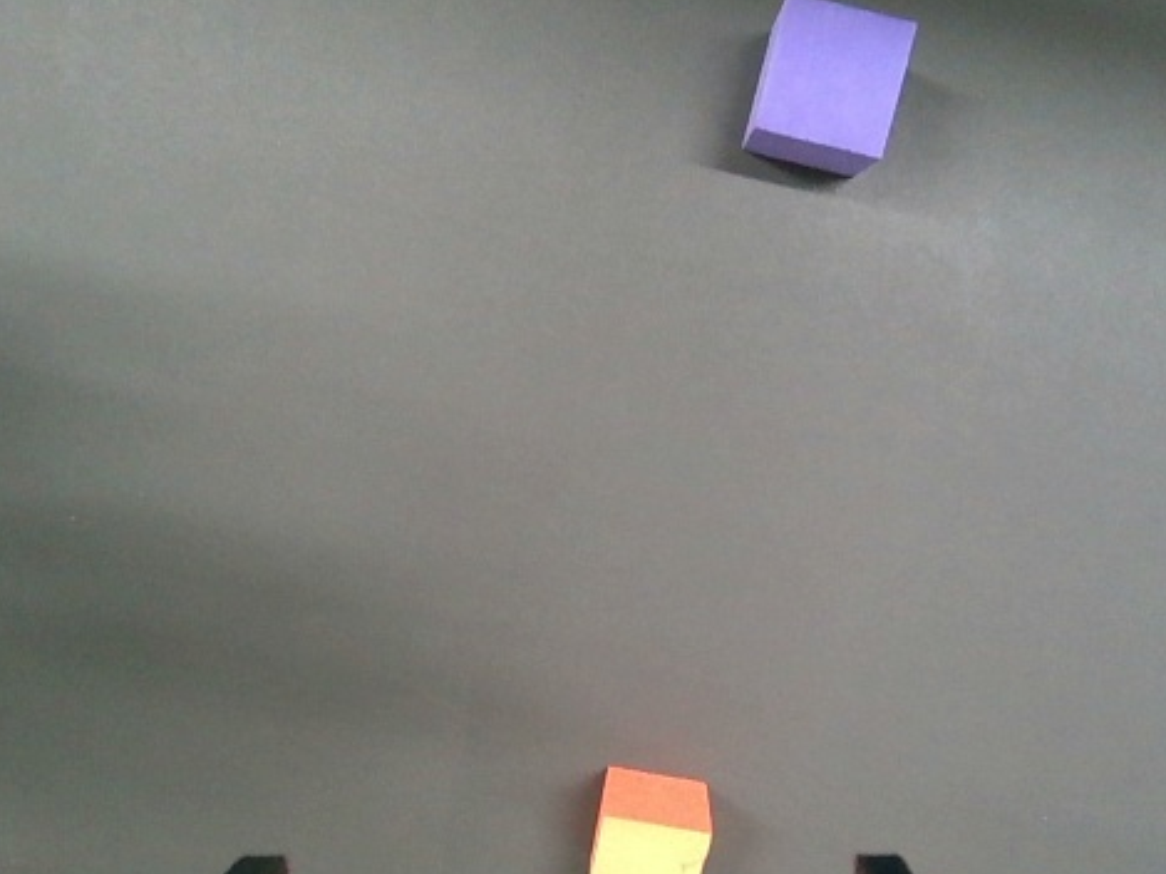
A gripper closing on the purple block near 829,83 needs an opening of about 6.5 centimeters.
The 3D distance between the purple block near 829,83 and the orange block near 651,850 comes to 39.4 centimeters.
